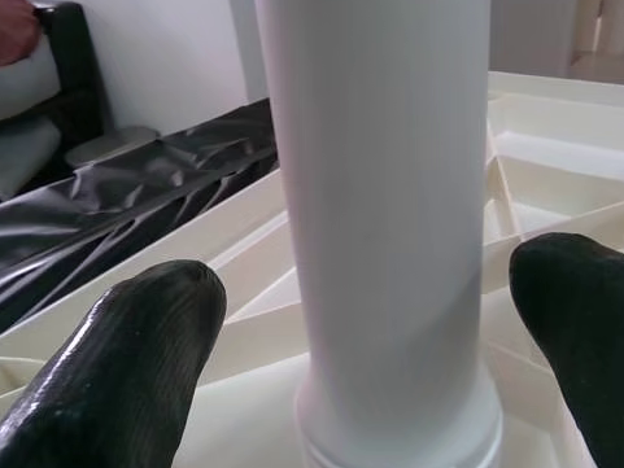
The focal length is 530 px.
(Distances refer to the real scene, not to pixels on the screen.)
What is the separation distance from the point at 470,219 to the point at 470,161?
0.033 ft

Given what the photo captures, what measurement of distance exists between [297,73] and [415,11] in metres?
0.019

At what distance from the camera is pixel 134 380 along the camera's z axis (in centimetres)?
6.9

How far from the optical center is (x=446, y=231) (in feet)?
0.278

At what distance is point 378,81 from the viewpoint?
0.073 m

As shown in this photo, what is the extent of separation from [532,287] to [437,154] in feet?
0.098

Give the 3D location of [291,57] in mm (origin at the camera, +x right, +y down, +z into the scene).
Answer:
(-3, -26, 76)

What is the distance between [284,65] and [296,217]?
25 mm

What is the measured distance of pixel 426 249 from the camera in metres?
0.084

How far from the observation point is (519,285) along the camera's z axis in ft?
0.290

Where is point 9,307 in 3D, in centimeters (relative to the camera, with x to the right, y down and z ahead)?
(-15.8, 3.9, 27.6)

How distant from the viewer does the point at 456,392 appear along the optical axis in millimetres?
97

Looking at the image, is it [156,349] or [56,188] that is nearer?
[156,349]

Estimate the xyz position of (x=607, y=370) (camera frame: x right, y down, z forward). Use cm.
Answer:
(4.2, 1.9, 7.3)

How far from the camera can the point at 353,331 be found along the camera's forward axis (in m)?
0.090

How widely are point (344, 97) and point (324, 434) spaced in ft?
0.215

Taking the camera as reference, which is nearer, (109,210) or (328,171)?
(328,171)

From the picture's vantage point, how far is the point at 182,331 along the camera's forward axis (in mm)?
83

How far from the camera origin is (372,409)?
0.096m

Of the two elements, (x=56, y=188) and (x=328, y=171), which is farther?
(x=56, y=188)

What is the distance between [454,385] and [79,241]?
290 millimetres
